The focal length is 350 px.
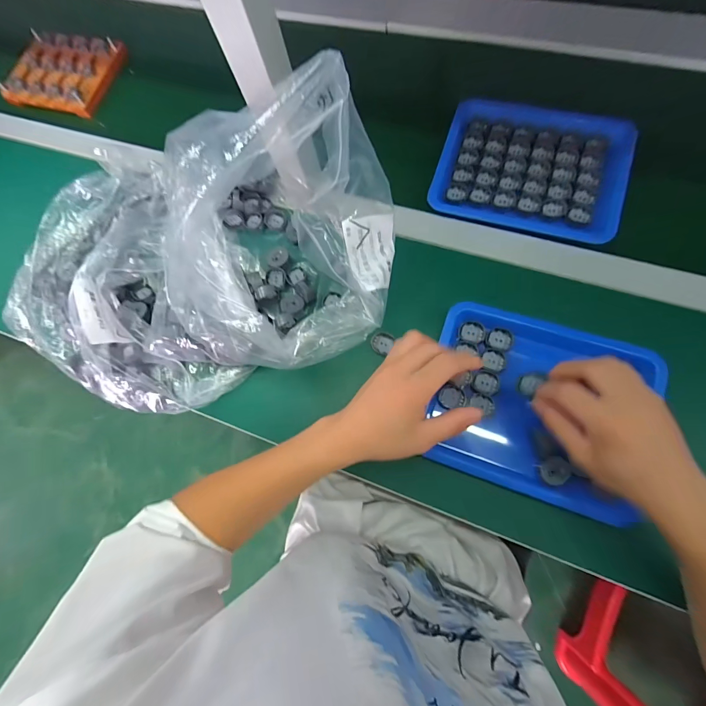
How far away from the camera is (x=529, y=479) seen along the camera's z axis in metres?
0.345

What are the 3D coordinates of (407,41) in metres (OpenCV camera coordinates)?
(0.131, -0.751, 0.839)

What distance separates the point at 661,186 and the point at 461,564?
22.61 inches

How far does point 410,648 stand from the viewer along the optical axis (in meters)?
0.260

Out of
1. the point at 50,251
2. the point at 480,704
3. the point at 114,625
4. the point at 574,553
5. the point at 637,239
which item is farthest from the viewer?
the point at 637,239

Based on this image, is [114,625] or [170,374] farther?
[170,374]

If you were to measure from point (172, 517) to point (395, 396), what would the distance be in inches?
9.09

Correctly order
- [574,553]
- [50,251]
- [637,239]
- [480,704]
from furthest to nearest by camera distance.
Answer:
[637,239], [50,251], [574,553], [480,704]

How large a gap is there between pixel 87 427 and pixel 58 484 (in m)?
0.210

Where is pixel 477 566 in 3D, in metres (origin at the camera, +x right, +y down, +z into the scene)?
(0.155, 0.266, 0.432)

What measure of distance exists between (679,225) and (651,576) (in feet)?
1.297

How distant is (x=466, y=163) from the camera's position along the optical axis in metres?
0.460

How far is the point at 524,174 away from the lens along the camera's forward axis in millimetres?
443

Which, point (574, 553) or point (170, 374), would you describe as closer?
point (574, 553)

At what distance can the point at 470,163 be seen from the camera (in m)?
0.459

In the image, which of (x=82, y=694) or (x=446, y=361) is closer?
(x=82, y=694)

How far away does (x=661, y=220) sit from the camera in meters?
0.462

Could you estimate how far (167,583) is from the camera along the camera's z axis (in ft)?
0.819

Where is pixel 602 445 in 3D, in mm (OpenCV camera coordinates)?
(192, 71, 268)

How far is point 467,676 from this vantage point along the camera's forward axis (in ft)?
0.850

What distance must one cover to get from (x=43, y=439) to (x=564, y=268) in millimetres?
1638

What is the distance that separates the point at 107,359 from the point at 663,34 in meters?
0.887

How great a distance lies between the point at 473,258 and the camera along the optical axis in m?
0.458
